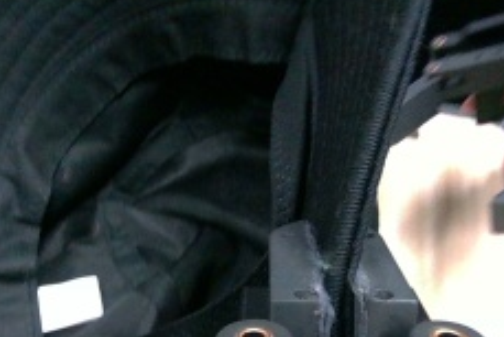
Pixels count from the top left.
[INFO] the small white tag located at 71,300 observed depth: 9.6 inches.
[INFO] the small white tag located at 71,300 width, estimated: 1.2 inches.
